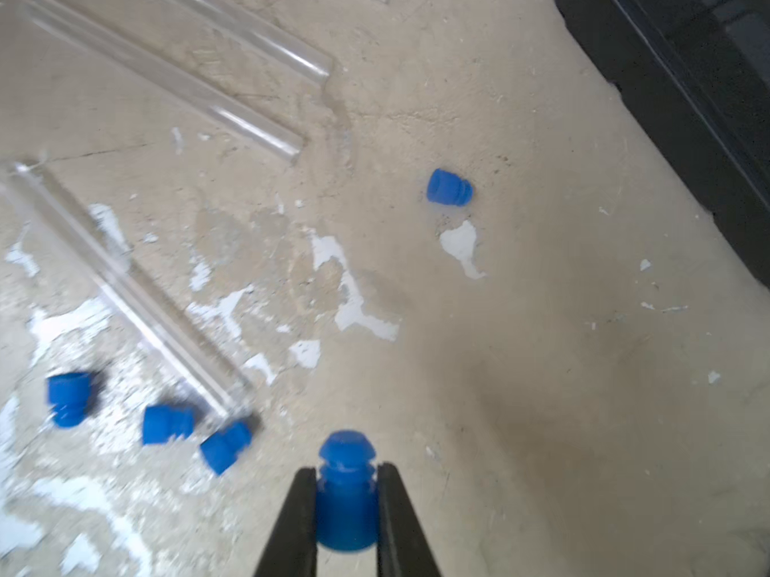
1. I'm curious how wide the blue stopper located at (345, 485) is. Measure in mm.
13 mm
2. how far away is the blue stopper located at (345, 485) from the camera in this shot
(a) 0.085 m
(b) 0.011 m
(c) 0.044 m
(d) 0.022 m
(a)
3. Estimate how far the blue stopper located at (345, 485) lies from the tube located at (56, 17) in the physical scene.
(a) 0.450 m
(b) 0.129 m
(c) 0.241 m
(c)
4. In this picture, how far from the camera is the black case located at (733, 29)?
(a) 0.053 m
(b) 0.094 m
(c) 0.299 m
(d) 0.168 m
(d)
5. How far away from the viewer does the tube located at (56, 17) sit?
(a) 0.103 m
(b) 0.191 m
(b)
